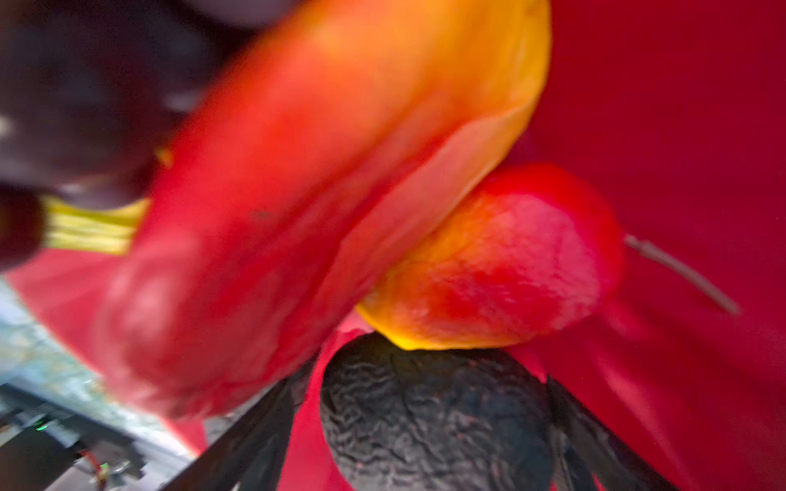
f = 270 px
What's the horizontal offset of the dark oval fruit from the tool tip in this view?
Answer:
Approximately 0.7 cm right.
